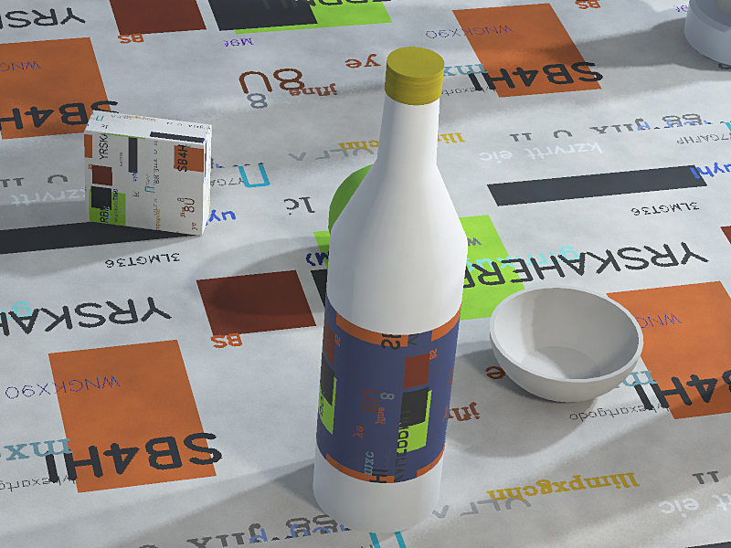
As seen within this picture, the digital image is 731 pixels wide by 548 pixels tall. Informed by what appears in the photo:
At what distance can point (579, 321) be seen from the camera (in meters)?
1.418

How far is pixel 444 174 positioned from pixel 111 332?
0.299 meters

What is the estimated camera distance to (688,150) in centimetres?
161.9

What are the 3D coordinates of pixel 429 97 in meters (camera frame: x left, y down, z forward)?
(-0.033, -0.091, 1.119)

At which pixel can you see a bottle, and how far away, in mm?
[391,319], 1176 mm

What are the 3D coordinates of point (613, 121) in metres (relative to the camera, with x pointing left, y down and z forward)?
(-0.188, -0.116, 1.644)

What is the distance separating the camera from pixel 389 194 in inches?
45.30

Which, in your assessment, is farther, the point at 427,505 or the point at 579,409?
the point at 579,409

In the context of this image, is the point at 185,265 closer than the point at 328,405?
No

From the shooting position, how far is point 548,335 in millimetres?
1418

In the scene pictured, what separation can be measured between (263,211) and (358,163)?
0.309 ft

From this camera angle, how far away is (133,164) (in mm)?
1465

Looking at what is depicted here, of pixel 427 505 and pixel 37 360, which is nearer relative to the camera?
pixel 427 505

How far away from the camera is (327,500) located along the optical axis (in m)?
1.277

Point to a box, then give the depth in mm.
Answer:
(147, 173), 1467 mm

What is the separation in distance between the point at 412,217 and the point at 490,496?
0.751ft

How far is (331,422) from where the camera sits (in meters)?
1.242

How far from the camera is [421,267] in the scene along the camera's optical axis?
1161 mm
